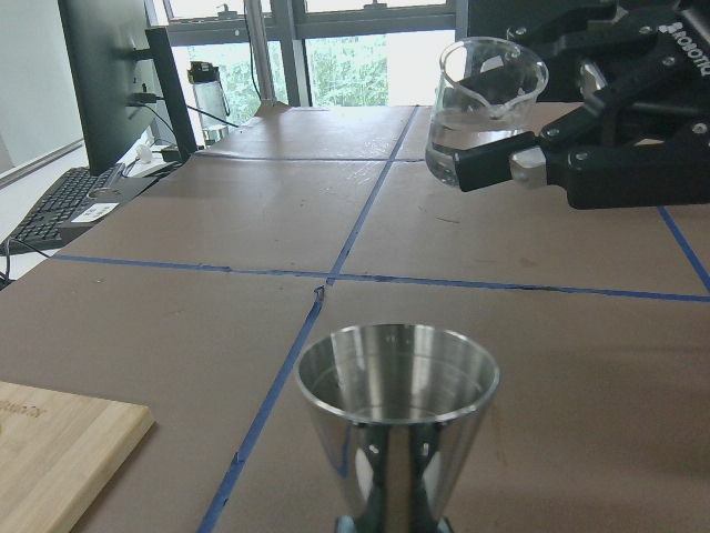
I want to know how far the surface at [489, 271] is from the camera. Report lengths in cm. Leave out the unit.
58.5
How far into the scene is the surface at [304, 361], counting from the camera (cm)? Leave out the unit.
22.6
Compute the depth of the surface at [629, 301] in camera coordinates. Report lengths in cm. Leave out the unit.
51.6
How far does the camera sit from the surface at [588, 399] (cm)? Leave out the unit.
40.9
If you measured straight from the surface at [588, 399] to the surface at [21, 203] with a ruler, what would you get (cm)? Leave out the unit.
122.9
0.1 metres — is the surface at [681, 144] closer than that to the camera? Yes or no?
no
